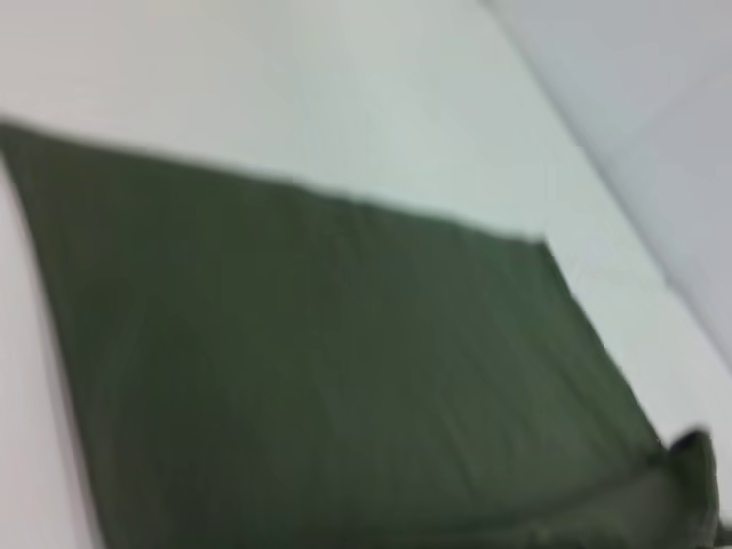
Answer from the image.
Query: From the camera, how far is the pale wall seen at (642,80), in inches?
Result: Depth: 37.2 in.
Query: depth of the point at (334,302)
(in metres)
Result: Maybe 0.430 m.
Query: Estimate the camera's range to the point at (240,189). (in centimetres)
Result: Maybe 44.1 cm.
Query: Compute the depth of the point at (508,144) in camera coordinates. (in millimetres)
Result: Close to 843 mm.
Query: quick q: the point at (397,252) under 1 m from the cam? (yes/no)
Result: yes
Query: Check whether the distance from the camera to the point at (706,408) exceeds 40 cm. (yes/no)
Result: yes
